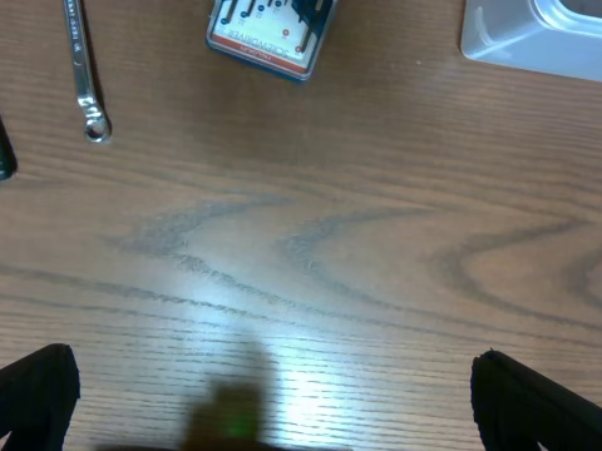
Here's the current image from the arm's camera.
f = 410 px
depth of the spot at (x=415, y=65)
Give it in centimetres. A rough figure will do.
28 centimetres.
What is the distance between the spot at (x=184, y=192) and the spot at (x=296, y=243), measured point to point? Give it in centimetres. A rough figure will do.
8 centimetres.
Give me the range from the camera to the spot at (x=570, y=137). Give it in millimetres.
294 millimetres.
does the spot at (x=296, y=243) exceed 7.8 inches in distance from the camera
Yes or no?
Yes.
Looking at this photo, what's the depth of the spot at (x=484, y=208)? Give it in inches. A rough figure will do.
12 inches.
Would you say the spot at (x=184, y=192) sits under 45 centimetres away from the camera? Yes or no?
Yes.
